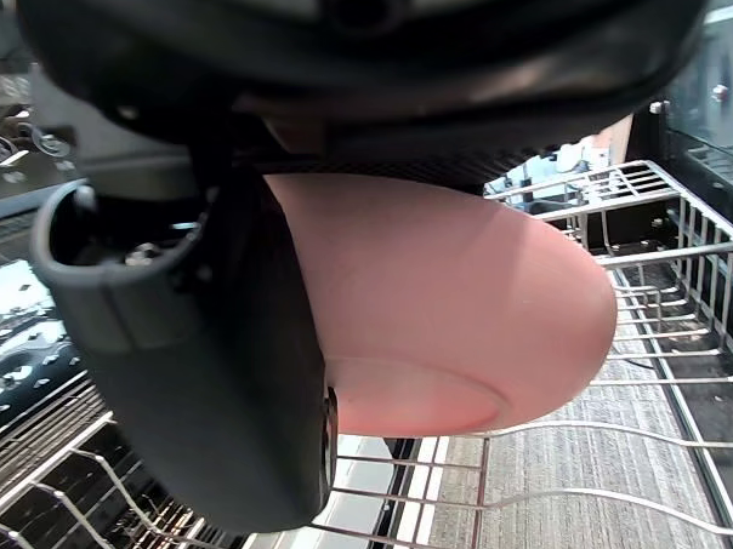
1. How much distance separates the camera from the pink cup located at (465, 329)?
8.5 centimeters
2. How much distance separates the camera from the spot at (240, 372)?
5.2 centimeters
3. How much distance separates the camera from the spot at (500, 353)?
9.0 centimeters
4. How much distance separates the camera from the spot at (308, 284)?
7.7 centimeters
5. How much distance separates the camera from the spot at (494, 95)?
4.8 centimeters
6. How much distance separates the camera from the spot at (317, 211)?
7.3 centimeters
